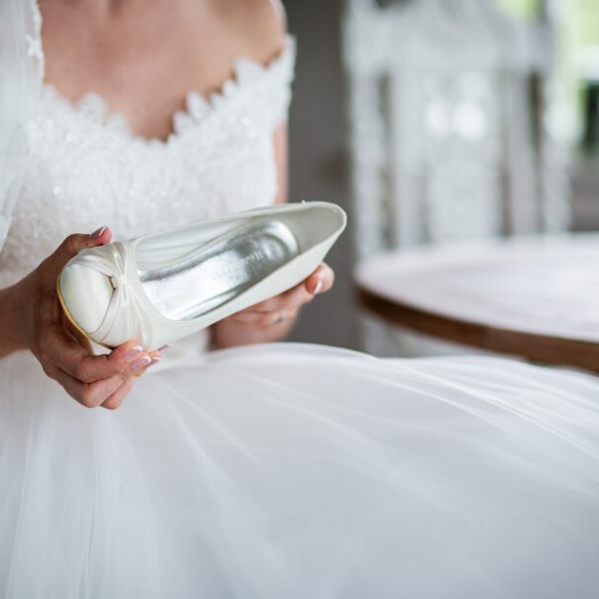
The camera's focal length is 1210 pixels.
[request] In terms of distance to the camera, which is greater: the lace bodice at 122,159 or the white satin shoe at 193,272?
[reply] The lace bodice.
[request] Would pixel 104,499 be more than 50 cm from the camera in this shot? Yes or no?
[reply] Yes.
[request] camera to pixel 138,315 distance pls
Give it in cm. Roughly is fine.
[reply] 86 cm.
